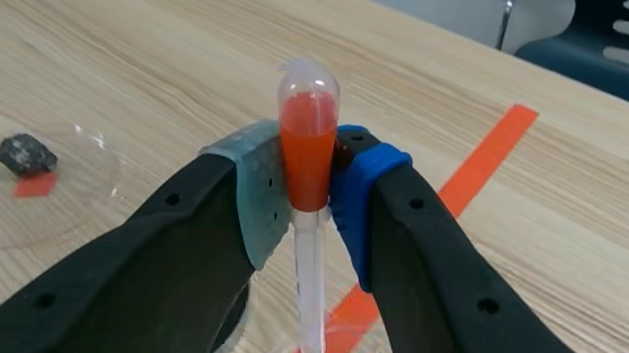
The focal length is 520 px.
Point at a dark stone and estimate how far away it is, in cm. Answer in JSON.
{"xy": [22, 154], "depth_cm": 29.7}
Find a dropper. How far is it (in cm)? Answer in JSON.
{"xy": [307, 93], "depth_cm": 10.2}
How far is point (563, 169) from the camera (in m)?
0.347
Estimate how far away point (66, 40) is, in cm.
42.5
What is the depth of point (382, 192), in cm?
9.1
